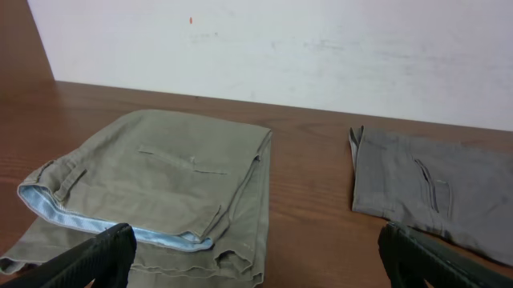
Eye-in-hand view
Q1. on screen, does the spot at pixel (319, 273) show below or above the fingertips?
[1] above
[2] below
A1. [2]

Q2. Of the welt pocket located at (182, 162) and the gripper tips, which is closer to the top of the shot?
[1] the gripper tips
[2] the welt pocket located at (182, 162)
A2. [2]

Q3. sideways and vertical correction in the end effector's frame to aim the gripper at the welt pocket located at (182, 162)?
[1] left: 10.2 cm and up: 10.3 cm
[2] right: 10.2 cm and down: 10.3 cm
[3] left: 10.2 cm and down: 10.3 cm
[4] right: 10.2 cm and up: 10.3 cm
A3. [3]

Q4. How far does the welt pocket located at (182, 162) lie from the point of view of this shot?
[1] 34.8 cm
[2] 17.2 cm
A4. [1]

